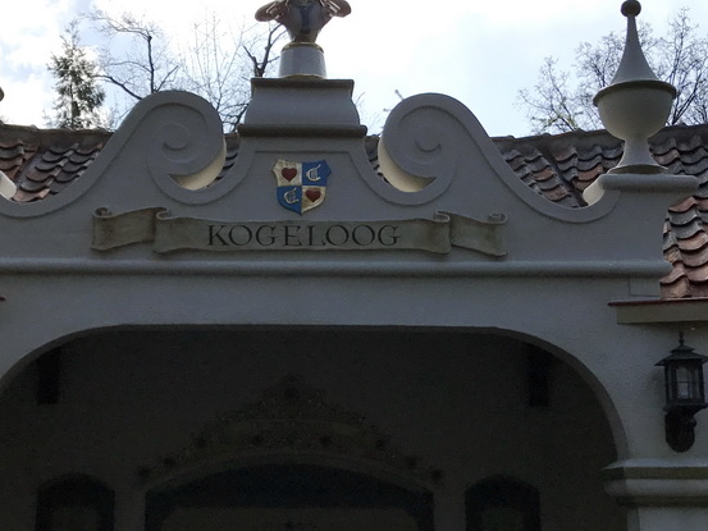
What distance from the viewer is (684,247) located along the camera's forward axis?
7.82 metres

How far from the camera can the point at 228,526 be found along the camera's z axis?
8.21 meters

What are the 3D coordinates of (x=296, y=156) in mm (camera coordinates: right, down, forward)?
(-352, -660, 6769)

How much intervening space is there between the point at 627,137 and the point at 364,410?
2.94m

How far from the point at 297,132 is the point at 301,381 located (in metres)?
2.43

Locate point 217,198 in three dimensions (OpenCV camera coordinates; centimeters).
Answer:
(-82, -40, 665)

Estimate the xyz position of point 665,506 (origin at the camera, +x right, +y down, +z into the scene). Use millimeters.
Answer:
(1800, 1393, 6341)

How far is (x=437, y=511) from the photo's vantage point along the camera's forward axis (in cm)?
837

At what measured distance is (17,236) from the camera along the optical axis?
653 cm

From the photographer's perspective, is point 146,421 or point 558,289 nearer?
point 558,289

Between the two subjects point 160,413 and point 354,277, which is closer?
point 354,277

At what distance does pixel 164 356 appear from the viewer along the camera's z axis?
8573mm

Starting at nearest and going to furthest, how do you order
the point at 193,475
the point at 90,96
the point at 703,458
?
1. the point at 703,458
2. the point at 193,475
3. the point at 90,96

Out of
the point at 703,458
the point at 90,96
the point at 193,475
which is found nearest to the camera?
the point at 703,458

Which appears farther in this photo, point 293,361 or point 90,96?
point 90,96

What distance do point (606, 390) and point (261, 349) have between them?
3050 millimetres

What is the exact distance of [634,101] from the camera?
690 cm

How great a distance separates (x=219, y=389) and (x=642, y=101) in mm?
3807

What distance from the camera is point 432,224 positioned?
660 centimetres

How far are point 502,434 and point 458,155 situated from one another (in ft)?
8.92

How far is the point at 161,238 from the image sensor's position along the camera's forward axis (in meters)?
6.51

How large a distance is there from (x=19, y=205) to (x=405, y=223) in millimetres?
2293

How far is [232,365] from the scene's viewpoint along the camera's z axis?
28.1 feet
